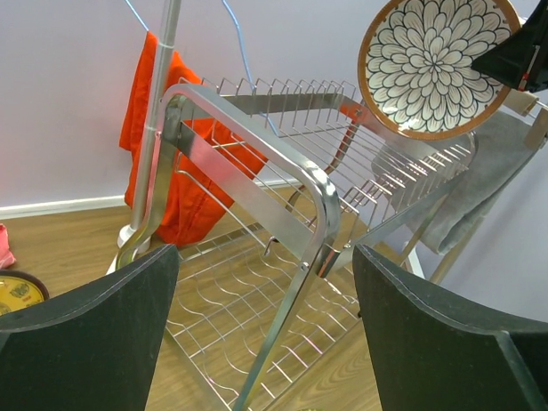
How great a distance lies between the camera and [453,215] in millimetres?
550

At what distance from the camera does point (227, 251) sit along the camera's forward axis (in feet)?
2.437

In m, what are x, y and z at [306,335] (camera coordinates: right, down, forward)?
(0.059, 0.238, 0.630)

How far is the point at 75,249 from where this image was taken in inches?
24.88

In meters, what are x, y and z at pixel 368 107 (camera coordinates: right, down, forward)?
(0.145, -0.150, 0.530)

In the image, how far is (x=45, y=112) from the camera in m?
0.602

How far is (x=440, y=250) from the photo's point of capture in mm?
579

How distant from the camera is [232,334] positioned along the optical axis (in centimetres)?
59.0

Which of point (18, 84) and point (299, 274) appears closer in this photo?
point (299, 274)

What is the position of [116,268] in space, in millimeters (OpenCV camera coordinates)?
(-223, 89, 494)

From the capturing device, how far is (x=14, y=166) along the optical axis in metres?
0.626

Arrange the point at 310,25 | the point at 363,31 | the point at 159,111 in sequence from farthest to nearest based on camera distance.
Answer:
the point at 363,31 > the point at 310,25 > the point at 159,111

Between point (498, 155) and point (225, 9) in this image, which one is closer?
point (498, 155)

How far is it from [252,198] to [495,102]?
36.1 cm

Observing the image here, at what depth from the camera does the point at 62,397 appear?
0.072 meters

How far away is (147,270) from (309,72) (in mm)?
839

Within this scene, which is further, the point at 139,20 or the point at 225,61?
the point at 225,61

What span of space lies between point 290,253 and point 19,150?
1.835 feet

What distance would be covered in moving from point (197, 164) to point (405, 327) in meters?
0.275

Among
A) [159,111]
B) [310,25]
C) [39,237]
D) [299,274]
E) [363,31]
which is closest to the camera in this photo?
[299,274]

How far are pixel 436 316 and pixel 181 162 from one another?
535mm

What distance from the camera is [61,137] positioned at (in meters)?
0.642

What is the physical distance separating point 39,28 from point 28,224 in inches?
13.33
